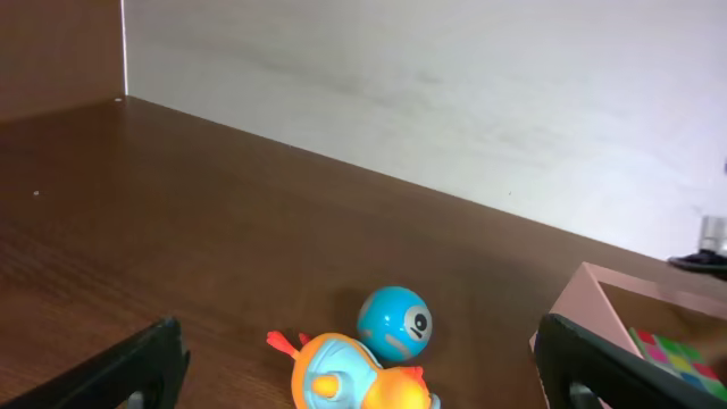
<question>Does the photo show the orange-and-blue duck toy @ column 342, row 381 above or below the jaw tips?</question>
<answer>below</answer>
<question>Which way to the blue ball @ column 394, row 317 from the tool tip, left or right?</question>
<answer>right</answer>
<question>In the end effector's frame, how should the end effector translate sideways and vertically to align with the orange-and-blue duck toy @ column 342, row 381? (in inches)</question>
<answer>left by 0.5 in and down by 4.7 in</answer>
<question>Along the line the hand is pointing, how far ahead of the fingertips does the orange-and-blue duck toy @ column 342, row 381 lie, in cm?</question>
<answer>8.1 cm</answer>
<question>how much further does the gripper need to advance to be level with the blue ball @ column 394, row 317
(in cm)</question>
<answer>13.7 cm</answer>
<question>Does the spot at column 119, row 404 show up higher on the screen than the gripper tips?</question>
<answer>no</answer>
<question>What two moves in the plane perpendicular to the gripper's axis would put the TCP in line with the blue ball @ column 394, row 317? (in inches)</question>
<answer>right by 0.9 in and down by 4.8 in</answer>
